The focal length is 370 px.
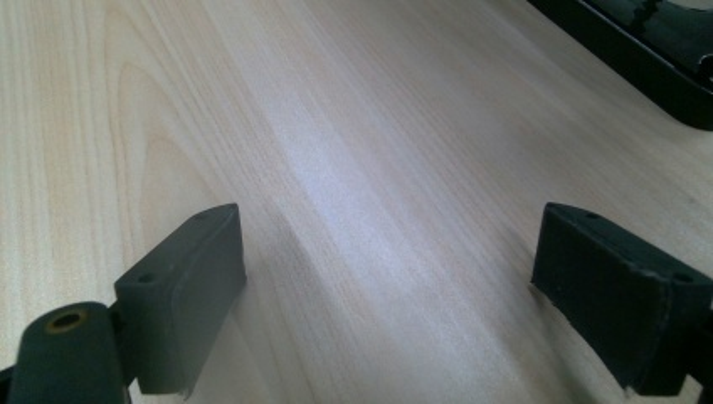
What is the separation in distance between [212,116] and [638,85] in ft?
0.508

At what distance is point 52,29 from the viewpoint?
6.21 inches

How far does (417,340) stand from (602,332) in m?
0.041

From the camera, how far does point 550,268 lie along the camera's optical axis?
8.2cm

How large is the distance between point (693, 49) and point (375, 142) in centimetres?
11.2

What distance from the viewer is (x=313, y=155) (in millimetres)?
122

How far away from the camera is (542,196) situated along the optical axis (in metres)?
0.113

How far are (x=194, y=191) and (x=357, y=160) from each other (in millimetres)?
53

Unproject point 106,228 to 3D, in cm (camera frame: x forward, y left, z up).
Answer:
(11.1, 7.6, -0.8)

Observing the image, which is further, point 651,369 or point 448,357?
point 448,357

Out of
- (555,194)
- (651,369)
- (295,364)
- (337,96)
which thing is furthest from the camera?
(337,96)

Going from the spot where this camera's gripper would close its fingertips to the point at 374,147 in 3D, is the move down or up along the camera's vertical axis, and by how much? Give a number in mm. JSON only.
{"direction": "up", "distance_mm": 25}

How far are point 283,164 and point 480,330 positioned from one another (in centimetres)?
7.7

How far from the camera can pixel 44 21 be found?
160mm

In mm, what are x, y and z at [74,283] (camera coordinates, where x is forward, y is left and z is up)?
(103, 80, -23)

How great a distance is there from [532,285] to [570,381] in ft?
0.079

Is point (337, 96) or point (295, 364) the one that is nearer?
point (295, 364)

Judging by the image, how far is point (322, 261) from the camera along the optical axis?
0.342ft

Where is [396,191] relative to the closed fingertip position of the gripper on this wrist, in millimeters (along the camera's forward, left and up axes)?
(3, -4, 10)

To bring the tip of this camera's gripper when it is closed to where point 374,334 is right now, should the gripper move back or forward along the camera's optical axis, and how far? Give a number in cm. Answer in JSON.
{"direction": "back", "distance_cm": 1.8}

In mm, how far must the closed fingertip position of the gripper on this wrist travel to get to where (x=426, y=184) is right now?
18

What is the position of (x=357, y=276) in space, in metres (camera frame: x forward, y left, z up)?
(0.102, 0.000, -0.021)

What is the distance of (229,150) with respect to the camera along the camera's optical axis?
0.124m

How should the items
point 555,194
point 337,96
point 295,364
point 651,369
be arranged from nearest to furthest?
point 651,369 → point 295,364 → point 555,194 → point 337,96

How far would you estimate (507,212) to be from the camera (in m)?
0.110

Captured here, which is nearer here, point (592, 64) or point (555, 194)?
point (555, 194)

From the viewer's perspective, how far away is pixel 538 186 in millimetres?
115
